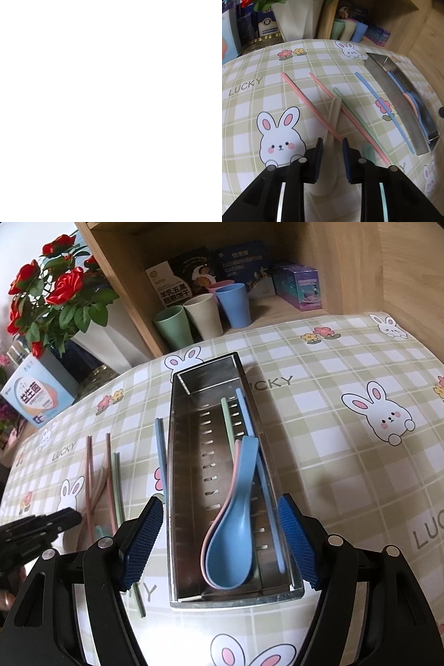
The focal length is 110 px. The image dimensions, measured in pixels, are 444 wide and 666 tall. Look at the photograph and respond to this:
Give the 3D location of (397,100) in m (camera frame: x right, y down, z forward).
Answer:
(0.137, -0.022, 0.192)

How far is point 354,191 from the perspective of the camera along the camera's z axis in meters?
0.112

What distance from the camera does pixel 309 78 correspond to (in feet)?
0.652

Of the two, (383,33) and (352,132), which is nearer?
(352,132)

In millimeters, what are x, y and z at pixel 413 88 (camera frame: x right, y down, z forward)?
(214, -61, 213)

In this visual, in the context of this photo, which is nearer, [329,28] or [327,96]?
[327,96]

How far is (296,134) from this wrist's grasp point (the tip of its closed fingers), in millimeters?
51

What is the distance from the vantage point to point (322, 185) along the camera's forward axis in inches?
4.26

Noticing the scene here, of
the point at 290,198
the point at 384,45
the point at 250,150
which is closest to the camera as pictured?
the point at 290,198

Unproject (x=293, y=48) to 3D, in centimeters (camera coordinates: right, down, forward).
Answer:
(-11.4, -18.0, 24.9)

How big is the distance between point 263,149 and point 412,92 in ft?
1.126

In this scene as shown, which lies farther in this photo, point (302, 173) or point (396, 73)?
point (396, 73)

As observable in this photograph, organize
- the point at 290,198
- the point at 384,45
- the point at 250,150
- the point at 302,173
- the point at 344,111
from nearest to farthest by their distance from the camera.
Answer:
1. the point at 290,198
2. the point at 302,173
3. the point at 250,150
4. the point at 344,111
5. the point at 384,45

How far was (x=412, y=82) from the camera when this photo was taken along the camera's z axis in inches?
12.14

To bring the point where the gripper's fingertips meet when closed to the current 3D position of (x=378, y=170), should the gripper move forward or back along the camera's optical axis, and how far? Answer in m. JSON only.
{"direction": "back", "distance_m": 0.064}

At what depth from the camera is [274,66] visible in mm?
202

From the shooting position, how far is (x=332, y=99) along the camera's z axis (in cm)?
18.1

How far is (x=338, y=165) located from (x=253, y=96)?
188 mm

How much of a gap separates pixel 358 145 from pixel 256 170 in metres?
0.154

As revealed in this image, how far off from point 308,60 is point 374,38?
1.656 ft

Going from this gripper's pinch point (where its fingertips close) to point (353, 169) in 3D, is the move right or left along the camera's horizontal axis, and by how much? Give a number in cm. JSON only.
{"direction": "right", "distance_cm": 1.7}

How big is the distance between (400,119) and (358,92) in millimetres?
111

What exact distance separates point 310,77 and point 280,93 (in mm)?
69

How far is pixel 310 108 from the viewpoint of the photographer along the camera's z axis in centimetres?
16.4

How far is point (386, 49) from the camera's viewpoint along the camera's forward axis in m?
0.494

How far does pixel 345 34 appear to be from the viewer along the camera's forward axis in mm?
353

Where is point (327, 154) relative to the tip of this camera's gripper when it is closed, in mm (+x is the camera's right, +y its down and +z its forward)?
(-6, 20, 2)
